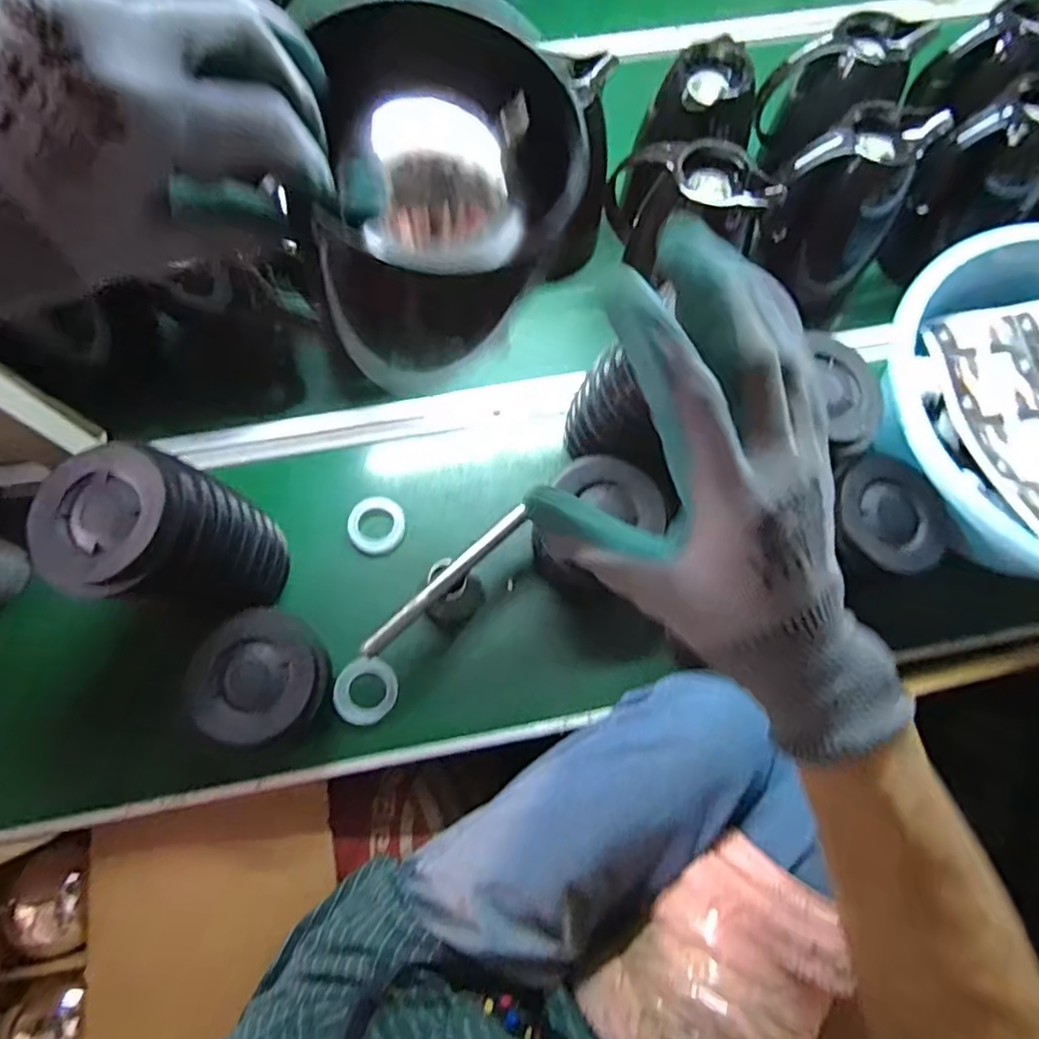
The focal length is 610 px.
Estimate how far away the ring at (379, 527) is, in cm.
63.7
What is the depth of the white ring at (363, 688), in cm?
58.1
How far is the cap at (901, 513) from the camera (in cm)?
55.4
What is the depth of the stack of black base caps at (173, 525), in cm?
53.5
